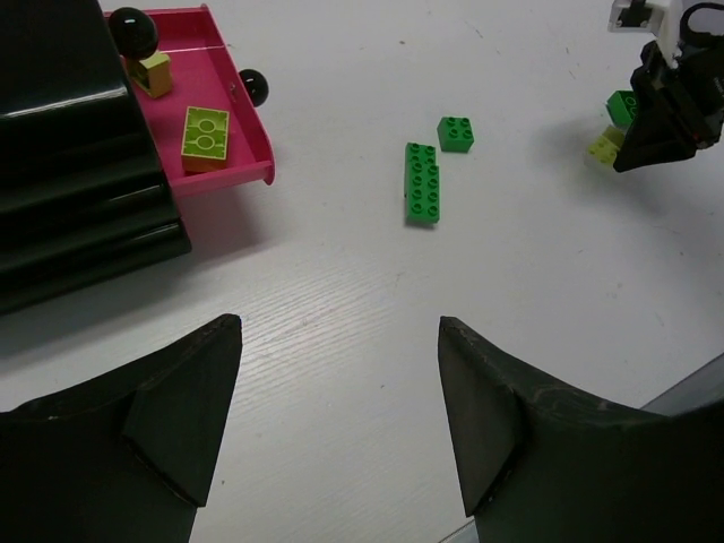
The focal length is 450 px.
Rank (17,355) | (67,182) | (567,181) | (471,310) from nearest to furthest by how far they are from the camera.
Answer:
(67,182) → (17,355) → (471,310) → (567,181)

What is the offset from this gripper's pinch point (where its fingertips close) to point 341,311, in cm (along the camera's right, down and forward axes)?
(-0.6, 1.5, 24.8)

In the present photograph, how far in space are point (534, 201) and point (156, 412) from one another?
473 millimetres

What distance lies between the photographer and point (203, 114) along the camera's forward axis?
34.1 centimetres

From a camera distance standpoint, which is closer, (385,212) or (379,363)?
(379,363)

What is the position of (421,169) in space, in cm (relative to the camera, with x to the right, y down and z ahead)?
(6.8, -10.7, 44.6)

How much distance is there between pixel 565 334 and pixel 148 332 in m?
0.379

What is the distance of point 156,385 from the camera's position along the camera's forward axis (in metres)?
0.088

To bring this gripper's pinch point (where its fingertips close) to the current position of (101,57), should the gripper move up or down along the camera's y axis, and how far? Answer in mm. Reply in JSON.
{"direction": "up", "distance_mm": 133}

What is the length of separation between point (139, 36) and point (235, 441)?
0.292 m

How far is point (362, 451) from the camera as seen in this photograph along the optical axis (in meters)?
0.356

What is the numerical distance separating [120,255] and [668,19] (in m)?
0.483

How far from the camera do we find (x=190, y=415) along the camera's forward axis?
10.6cm

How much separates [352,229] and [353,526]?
10.03 inches

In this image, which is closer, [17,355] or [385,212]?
[17,355]

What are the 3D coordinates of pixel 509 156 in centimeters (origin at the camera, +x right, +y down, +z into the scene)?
(17.7, -13.5, 50.2)

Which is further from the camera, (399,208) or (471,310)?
(399,208)

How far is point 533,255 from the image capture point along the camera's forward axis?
456 mm

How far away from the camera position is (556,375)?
41.0cm

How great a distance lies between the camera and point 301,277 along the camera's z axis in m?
0.403

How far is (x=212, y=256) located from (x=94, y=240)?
0.108m

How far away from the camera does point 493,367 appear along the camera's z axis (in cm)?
9.7

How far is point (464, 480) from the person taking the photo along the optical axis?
113mm

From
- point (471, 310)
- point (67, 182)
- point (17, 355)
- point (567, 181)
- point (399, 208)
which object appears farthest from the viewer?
point (567, 181)

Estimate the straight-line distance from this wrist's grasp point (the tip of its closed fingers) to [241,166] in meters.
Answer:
0.211

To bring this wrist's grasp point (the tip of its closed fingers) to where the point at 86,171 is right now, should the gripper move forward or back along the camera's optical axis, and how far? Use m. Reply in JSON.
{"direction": "forward", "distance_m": 0.095}

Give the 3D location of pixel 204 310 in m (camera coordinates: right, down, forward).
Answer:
(-0.127, 0.030, 0.377)
